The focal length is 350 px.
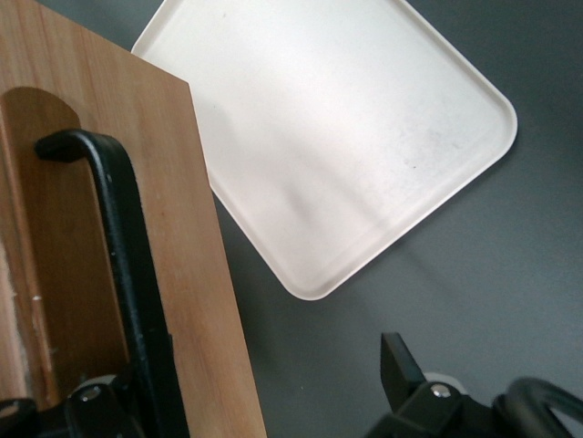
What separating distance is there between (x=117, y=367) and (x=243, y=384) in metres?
0.088

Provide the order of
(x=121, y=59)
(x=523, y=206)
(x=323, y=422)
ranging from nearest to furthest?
1. (x=121, y=59)
2. (x=523, y=206)
3. (x=323, y=422)

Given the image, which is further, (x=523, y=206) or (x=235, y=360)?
(x=523, y=206)

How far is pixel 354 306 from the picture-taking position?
36.0 centimetres

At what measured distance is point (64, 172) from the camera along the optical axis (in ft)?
0.427

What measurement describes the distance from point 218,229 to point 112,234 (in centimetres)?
10.8

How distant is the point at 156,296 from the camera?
0.382 ft

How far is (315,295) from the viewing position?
368 mm

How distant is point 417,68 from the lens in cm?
32.0

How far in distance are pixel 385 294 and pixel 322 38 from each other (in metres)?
0.264

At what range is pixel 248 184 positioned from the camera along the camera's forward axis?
39.5 centimetres

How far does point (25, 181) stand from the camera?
11.8cm

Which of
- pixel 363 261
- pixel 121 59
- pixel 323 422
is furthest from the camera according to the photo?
pixel 323 422

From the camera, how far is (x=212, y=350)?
0.186m

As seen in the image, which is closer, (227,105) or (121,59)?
(121,59)

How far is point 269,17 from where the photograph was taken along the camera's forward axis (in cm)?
37.2

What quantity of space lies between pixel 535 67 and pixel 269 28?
254 mm

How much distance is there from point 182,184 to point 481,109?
0.851 feet

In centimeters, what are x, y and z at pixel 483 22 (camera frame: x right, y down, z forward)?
(16.1, -16.9, 29.8)

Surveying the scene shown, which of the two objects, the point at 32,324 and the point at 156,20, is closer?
the point at 32,324

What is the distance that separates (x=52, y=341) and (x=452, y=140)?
31.7 centimetres

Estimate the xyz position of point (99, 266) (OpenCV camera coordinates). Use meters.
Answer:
(-0.075, 0.018, 0.134)

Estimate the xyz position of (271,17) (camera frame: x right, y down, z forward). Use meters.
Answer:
(-0.025, -0.214, 0.371)
